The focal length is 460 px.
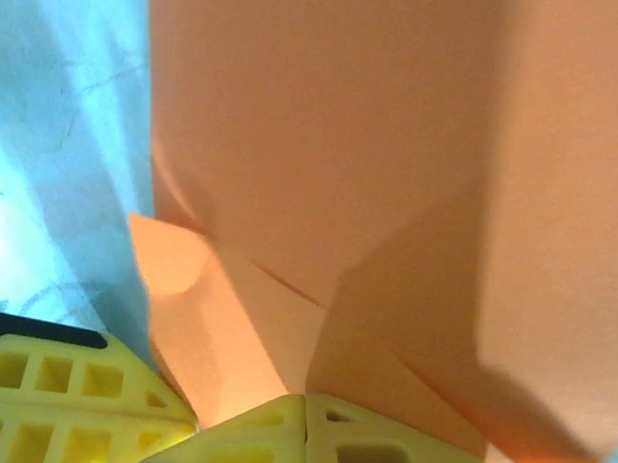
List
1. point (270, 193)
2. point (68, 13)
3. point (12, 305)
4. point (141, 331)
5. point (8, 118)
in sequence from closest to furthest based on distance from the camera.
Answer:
point (270, 193)
point (68, 13)
point (141, 331)
point (8, 118)
point (12, 305)

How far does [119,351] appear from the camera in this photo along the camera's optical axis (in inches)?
5.14

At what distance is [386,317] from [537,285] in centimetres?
2.4

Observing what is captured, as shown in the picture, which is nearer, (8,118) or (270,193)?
(270,193)

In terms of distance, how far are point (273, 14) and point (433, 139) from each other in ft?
0.11

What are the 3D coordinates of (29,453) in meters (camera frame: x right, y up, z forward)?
(-0.065, -0.052, 0.104)

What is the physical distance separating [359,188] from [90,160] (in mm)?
92

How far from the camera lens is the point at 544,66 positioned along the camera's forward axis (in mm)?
49

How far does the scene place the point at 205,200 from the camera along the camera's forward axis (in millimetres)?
97

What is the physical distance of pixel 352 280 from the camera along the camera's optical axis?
75 millimetres

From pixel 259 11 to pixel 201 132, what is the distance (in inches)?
1.07

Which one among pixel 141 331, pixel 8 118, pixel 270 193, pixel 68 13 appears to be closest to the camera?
pixel 270 193

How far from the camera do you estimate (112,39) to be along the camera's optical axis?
103mm

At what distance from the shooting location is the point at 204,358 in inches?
4.48

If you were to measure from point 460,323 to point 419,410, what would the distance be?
0.059 feet

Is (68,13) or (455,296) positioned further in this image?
(68,13)

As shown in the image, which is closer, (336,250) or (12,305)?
(336,250)

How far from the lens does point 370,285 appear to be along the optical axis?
73mm

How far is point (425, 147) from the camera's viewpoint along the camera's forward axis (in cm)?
6.1

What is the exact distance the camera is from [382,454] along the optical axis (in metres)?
0.07

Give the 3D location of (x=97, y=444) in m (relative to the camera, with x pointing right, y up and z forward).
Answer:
(-0.053, -0.054, 0.112)

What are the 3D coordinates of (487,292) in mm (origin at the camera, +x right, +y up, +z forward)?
(23, -8, 61)

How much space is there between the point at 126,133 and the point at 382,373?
0.08 m
